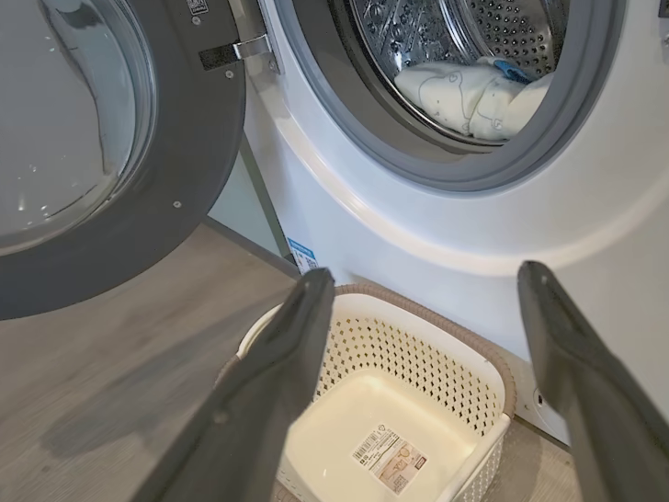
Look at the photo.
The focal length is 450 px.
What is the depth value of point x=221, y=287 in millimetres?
approx. 927 mm
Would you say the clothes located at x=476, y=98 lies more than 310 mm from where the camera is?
yes
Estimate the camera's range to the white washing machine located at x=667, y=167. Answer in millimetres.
approx. 227 mm
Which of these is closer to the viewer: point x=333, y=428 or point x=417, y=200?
point x=417, y=200
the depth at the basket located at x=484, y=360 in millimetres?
approx. 444 mm
